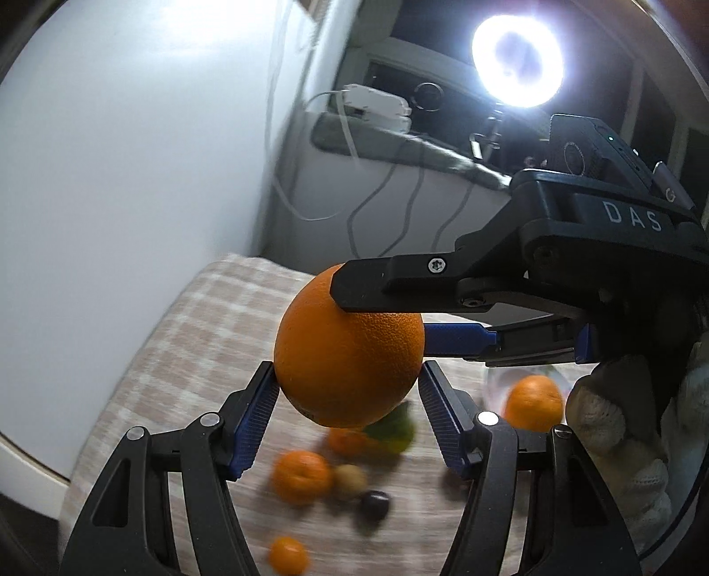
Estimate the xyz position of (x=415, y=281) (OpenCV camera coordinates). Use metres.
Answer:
(0.019, -0.004, 0.077)

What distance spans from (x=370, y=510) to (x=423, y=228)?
0.536 metres

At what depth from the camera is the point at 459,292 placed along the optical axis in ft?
0.229

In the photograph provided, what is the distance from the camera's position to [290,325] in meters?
0.107

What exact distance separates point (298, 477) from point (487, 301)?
0.485 feet

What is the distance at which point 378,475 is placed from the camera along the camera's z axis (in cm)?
17.7

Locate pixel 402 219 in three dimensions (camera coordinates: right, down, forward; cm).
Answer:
(11.1, -15.9, 55.7)

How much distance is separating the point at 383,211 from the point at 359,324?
49.4 centimetres

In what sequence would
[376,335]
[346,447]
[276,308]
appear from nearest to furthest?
[376,335]
[346,447]
[276,308]

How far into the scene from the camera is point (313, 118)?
46.6 cm

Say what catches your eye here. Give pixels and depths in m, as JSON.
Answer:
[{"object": "green fruit", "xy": [392, 428], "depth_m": 0.173}]

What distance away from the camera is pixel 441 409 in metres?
0.088

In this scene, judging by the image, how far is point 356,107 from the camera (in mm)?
470

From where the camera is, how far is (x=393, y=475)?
17.9 centimetres

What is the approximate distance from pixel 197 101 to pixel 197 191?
10.4 centimetres

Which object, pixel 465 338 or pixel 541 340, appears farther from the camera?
pixel 465 338

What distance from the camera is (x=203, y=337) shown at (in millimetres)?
231

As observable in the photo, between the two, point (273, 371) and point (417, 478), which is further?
point (417, 478)
